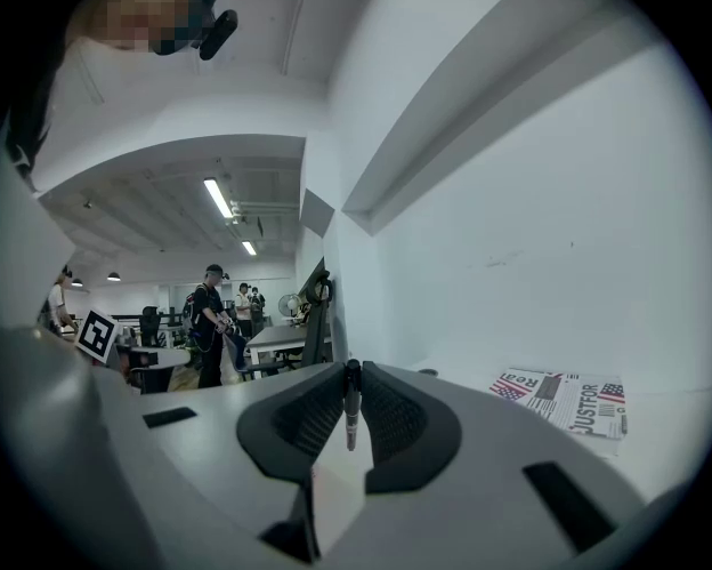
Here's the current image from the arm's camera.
[request] Check whether the point at (317,332) lies at a greater depth than the point at (201,231). (Y/N)
[reply] N.
[request] Can you tell me whether the point at (494,331) or the point at (322,169) is closer to the camera? Reply in plain English.
[reply] Of the point at (322,169) and the point at (494,331), the one nearer the lens is the point at (494,331).
[request] Guess how far the point at (339,232) is from the lens. Reply in plain English.
[reply] The distance between the lens and the point at (339,232) is 85.0 cm.
[request] camera to the point at (252,262) longer than camera to the point at (235,235)? (Y/N)
[reply] Y.
[request] Say how far the point at (235,235) is from the point at (201,231). Reply in plain English.
[reply] The 3D distance between the point at (235,235) and the point at (201,231) comes to 146.1 cm.
